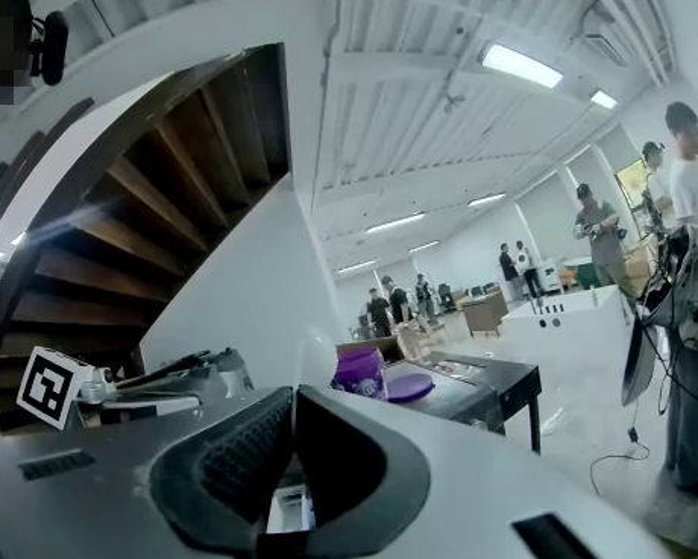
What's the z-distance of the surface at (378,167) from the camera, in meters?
2.752 m

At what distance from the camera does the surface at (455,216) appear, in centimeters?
478.0 cm

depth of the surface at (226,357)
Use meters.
1.243 m

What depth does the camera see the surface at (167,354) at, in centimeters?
149.2 cm

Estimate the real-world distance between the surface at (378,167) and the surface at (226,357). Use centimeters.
267.6 cm

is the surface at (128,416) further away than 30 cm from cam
no

